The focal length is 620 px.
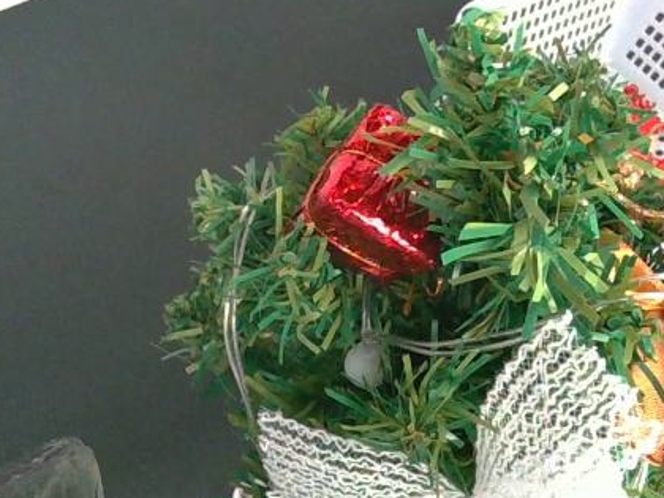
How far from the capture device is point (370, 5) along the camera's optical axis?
58.6 cm

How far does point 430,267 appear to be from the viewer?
0.528 feet

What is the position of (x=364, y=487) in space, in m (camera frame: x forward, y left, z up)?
(0.160, -0.009, -0.062)

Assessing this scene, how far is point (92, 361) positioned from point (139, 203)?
0.385ft

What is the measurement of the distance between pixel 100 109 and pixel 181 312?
320 millimetres

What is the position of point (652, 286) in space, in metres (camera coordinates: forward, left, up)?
(0.169, -0.091, -0.011)

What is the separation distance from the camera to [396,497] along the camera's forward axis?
0.157m

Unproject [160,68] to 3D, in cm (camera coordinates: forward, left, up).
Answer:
(51.3, 13.7, 14.4)

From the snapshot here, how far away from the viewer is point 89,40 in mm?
519

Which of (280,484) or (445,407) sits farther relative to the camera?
(280,484)

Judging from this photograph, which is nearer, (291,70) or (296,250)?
(296,250)

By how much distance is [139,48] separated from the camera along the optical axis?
52.2 cm

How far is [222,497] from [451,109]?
0.980 ft

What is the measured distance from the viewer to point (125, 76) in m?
0.505

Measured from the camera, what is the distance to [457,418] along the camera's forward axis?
150 millimetres

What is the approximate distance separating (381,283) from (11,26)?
471 millimetres

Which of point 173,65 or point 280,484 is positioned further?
point 173,65

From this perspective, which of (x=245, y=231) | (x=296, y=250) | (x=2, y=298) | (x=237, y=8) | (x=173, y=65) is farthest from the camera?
(x=237, y=8)

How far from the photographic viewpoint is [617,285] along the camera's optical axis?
5.33 inches

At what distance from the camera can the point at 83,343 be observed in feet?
1.285

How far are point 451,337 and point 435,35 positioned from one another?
477 millimetres

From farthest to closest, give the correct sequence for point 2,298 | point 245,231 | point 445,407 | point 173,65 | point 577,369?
point 173,65, point 2,298, point 245,231, point 445,407, point 577,369
